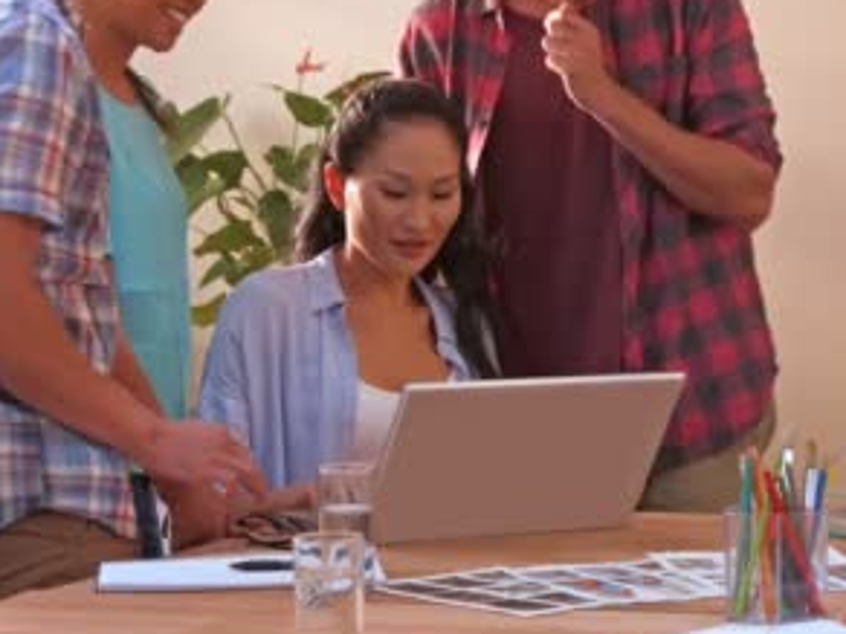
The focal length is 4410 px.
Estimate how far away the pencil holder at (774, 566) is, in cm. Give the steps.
Edge pixels: (791, 510), (791, 621)
Real size across the line of sight ~ 10.8 cm
Apparent size = 621 - 510 = 111 px
Distance = focal length * real size / apparent size = 4410 * 10.8 / 111 = 429.1 cm
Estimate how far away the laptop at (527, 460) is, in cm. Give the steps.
Edge pixels: (374, 465), (657, 450)
Real size across the line of sight ~ 32.9 cm
Apparent size = sqrt((657 - 374)**2 + (465 - 450)**2) = 283 px
Distance = focal length * real size / apparent size = 4410 * 32.9 / 283 = 512.7 cm
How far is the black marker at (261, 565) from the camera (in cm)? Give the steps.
Edge pixels: (229, 565), (293, 565)
Real size across the line of sight ~ 6.9 cm
Apparent size = 293 - 229 = 64 px
Distance = focal length * real size / apparent size = 4410 * 6.9 / 64 = 475.5 cm
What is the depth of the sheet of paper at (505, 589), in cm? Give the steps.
Edge pixels: (383, 583), (608, 603)
Real size across the line of sight ~ 23.2 cm
Apparent size = sqrt((608 - 383)**2 + (603 - 583)**2) = 226 px
Distance = focal length * real size / apparent size = 4410 * 23.2 / 226 = 452.7 cm
